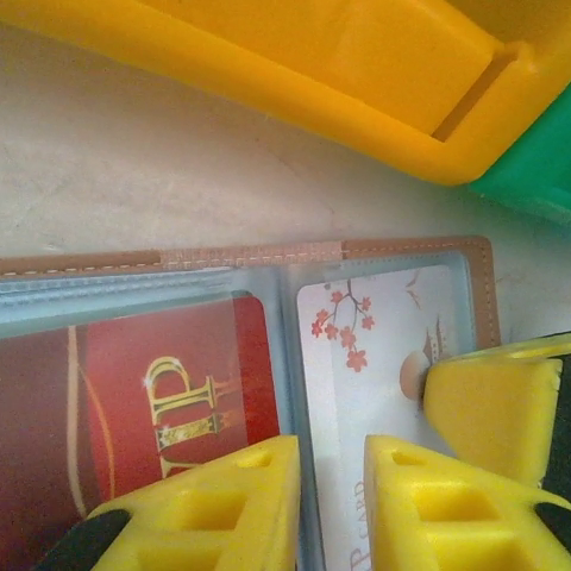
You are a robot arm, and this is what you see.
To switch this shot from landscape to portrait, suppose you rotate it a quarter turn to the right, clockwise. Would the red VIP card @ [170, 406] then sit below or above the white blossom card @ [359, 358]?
Above
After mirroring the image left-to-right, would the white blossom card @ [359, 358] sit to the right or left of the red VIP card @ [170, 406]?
Left
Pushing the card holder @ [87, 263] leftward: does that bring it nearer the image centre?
No
